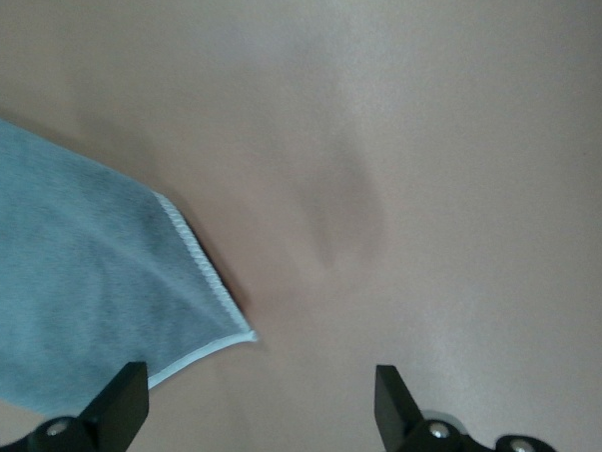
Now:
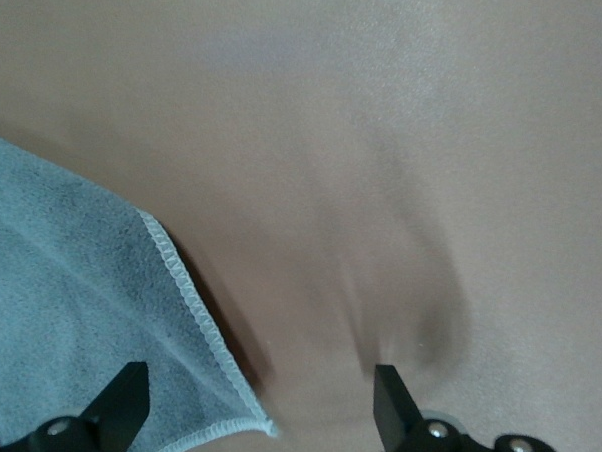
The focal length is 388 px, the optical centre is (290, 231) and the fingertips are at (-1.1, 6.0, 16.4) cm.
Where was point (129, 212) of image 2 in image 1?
[147, 193]
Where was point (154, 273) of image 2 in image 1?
[168, 235]
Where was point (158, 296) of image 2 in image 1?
[172, 251]
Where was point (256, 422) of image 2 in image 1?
[242, 335]
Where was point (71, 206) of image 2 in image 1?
[104, 189]
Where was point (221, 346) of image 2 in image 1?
[218, 283]
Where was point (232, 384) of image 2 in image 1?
[226, 309]
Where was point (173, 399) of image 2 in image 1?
[179, 328]
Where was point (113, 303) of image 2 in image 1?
[135, 259]
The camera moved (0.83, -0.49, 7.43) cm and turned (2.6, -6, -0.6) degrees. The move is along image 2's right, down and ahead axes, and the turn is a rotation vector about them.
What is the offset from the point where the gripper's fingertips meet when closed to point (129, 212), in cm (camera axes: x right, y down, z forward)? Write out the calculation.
In image 1: (147, 193)
Lens distortion: small
Corrected for the turn = (147, 193) rotated by (-2.6, 6, 0.6) degrees = (192, 210)
Parallax in x = 192 - 129 = 63 px
Pixels from centre = 192 - 290 = -98 px
Depth = (focal length × move right - pixels from centre × move ahead) / parallax = (388 × 0.83 - (-98) × 7.43) / 63 = (322.04 - (-728.14)) / 63 = 1050.18 / 63 = 16.7 cm
Right of the camera = (x - centre x) × depth / focal length = (129 - 290) × 16.7 / 388 = -6.9 cm
Down from the camera = (y - centre y) × depth / focal length = (212 - 231) × 16.7 / 388 = -0.8 cm
Offset = (right, down, depth) - fingertips = (-6.9, -0.8, 16.7) - (-1.1, 6.0, 16.4) = (-5.8, -6.8, 0.3) cm
Between the fingers? no
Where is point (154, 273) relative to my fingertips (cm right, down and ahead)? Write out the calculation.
In image 1: (168, 235)
Lens distortion: small
Corrected for the turn = (168, 235) rotated by (-2.6, 6, 0.6) degrees = (211, 251)
Parallax in x = 211 - 154 = 57 px
Pixels from centre = 211 - 290 = -79 px
Depth = (focal length × move right - pixels from centre × move ahead) / parallax = (388 × 0.83 - (-79) × 7.43) / 57 = (322.04 - (-586.97)) / 57 = 909.01 / 57 = 15.9 cm
Right of the camera = (x - centre x) × depth / focal length = (154 - 290) × 15.9 / 388 = -5.6 cm
Down from the camera = (y - centre y) × depth / focal length = (273 - 231) × 15.9 / 388 = 1.7 cm
Offset = (right, down, depth) - fingertips = (-5.6, 1.7, 15.9) - (-1.1, 6.0, 16.4) = (-4.5, -4.3, -0.5) cm
Between the fingers? no
